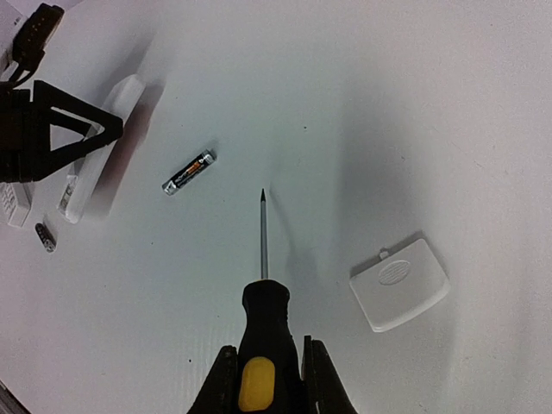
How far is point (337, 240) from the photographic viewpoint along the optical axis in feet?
0.542

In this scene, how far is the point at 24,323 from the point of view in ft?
0.760

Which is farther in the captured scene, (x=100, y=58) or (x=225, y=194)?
(x=100, y=58)

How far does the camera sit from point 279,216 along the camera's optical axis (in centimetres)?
17.9

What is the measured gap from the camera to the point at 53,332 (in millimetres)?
213

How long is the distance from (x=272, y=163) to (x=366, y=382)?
0.475 feet

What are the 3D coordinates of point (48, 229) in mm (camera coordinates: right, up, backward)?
(-231, -23, -250)

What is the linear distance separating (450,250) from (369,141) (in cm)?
8.2

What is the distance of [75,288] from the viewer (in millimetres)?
216

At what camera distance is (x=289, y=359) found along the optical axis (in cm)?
7.9

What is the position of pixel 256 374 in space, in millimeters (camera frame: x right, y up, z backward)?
(-4, -44, -70)

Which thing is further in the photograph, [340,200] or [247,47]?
[247,47]

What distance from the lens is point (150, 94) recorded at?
0.827 feet

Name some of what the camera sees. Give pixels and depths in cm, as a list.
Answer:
- small white square cover (398,285): 14.5 cm
- black-and-yellow screwdriver (265,337): 8.5 cm

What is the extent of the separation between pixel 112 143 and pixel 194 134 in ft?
0.225

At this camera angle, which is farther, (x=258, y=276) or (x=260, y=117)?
(x=260, y=117)

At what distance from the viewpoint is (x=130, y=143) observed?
0.240 metres

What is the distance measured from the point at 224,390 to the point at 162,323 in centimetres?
13.6
